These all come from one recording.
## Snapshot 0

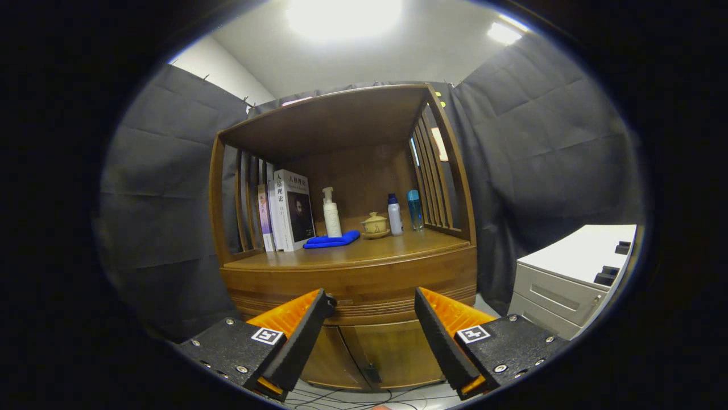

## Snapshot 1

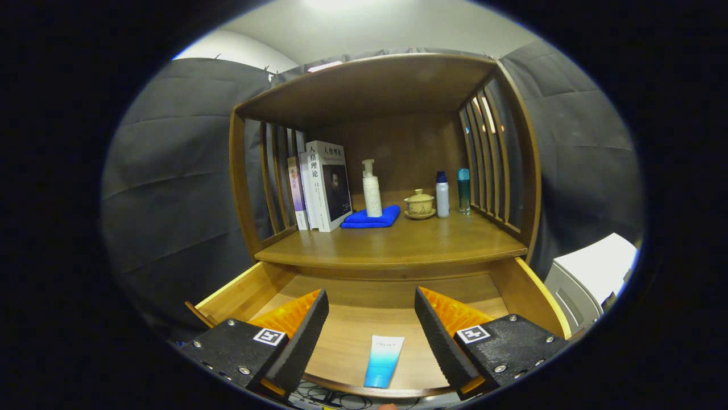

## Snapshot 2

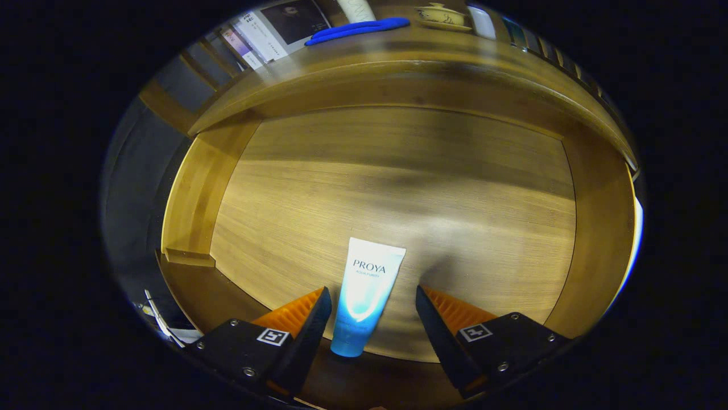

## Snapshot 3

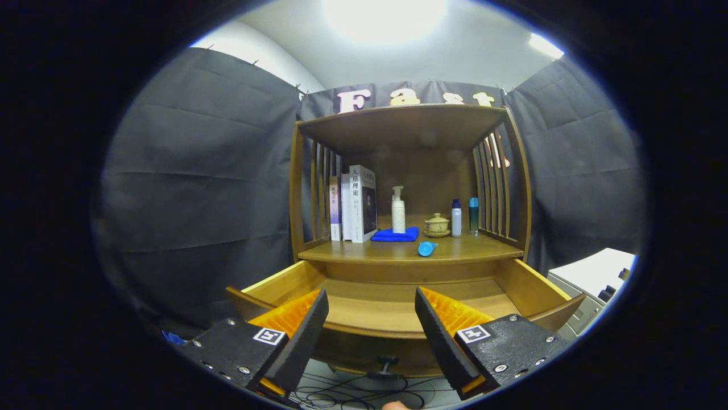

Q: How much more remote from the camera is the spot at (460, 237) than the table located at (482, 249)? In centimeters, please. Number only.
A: 16.7
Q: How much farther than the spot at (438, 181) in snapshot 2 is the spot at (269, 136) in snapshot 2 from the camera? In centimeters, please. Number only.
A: 8.6
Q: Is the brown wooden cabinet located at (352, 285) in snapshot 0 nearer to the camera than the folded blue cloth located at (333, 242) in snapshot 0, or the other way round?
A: brown wooden cabinet
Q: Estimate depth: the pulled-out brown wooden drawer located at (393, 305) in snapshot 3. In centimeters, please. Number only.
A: 35.7
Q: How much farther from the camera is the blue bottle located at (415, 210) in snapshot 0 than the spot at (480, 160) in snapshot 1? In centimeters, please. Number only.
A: 16.0
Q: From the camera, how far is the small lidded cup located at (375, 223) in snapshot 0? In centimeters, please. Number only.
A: 54.6
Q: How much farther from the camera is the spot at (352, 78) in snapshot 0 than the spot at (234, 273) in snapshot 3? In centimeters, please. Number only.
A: 111.4
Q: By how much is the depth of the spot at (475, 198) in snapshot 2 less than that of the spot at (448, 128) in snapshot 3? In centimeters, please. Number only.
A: 31.8
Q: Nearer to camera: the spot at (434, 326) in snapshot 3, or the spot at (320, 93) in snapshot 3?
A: spot at (434, 326) in snapshot 3
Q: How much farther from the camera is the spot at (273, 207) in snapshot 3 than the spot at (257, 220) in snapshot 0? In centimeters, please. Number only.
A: 50.4
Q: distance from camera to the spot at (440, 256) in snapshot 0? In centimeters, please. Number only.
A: 29.4
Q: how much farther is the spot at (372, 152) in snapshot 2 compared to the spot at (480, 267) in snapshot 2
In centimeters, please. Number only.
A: 5.3
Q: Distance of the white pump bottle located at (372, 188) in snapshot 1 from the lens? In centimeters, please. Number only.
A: 52.0
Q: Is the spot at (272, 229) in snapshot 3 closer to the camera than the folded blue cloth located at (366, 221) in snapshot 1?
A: Nope
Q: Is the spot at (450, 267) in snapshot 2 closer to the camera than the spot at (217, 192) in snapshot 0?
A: Yep
